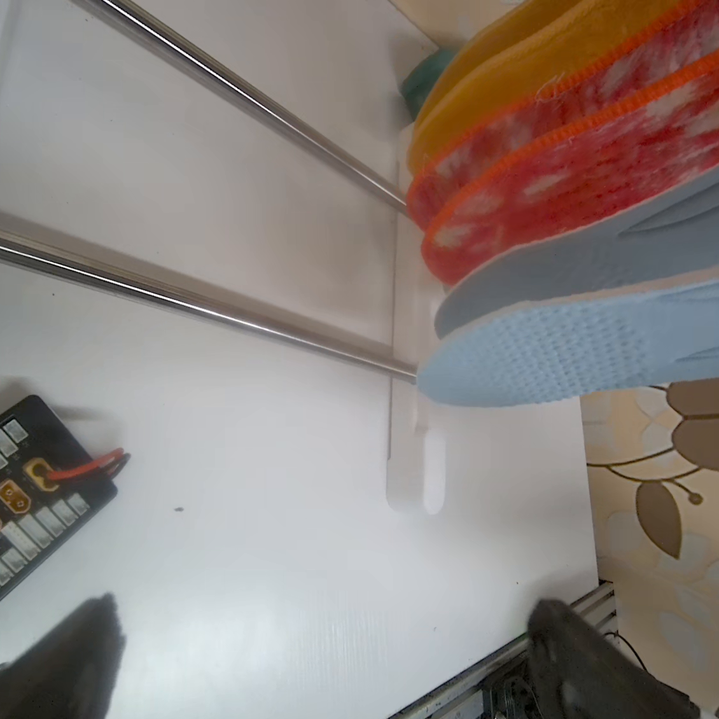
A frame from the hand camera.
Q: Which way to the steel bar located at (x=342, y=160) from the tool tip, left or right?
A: right
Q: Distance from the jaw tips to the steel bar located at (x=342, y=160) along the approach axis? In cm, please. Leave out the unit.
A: 39.6
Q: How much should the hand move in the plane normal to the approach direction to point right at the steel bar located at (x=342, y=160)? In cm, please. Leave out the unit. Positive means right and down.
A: (1.5, -8.0)
